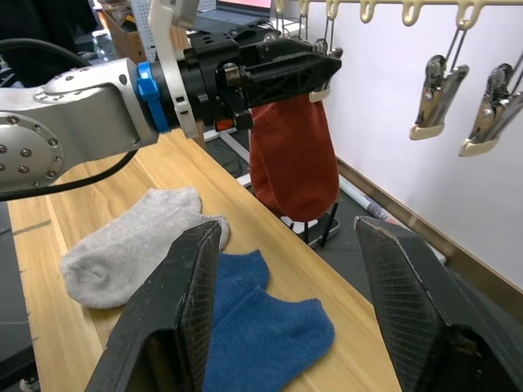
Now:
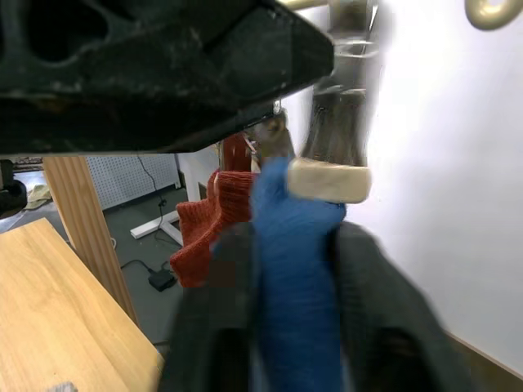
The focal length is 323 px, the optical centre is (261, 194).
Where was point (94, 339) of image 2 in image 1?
[201, 173]
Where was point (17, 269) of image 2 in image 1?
hidden
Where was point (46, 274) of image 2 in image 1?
[166, 139]
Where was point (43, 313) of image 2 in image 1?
[170, 158]
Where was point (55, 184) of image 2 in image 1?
hidden
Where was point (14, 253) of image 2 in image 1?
hidden
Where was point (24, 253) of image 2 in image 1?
hidden
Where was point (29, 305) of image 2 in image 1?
[160, 153]
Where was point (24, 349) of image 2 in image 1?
[164, 173]
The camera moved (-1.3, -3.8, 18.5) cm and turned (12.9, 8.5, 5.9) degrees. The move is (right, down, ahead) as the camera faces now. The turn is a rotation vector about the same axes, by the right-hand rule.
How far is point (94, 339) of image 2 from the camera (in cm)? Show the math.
Same point in image 1: (201, 173)
Lens distortion: small
With the camera's turn undone = (201, 173) rotated by (-12.9, -8.5, -5.9) degrees = (150, 256)
Shift in y = 256 - 339 = -83 px
Pixels from centre = 256 - 194 = 62 px
Depth = (focal length · move down - pixels from centre · move ahead) / shift = (323 · (-3.8) - 62 · 18.5) / (-83) = (-1227.4 - 1147) / (-83) = -2374.4 / (-83) = 28.6 cm
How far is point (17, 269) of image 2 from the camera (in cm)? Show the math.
Same point in image 1: hidden, so can't triangulate
Depth ≈ 36.2 cm
